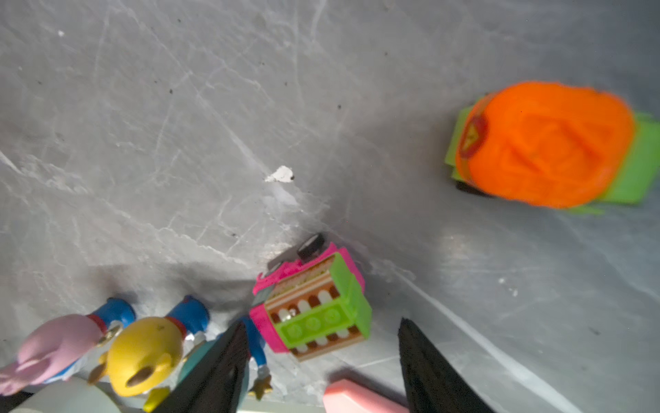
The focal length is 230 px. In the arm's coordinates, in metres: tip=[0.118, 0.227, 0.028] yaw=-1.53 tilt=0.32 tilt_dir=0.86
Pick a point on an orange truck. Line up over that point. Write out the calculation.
Orange truck: at (553, 145)
Where the gripper would land: (324, 333)
Error right in the image: about 0.054 m
Error up in the image: about 0.072 m
Image right, in the arm's axes = (cos(yaw), sin(yaw)) = (cos(-1.53), sin(-1.53)) = (0.041, -0.999)
Image up, in the arm's axes = (-sin(yaw), cos(yaw)) = (0.999, 0.041)
Move = error right * image right + error up * image up = 0.054 * (0.041, -0.999) + 0.072 * (0.999, 0.041) = (0.074, -0.051) m
New position = tip + move = (0.118, 0.227) + (0.074, -0.051) = (0.192, 0.176) m
Length of the move = sqrt(0.074^2 + (-0.051)^2) = 0.090 m
Already lined up (within 0.02 m)? 0.090 >= 0.02, so no
